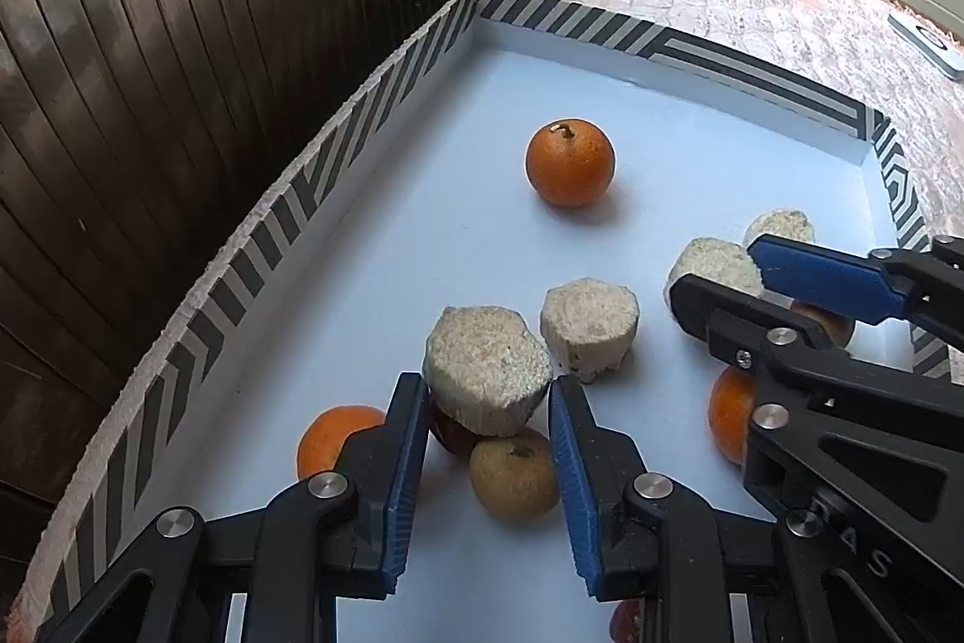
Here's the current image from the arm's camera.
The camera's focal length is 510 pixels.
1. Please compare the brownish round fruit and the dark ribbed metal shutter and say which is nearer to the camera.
The brownish round fruit
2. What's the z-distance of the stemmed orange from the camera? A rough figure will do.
Approx. 7 in
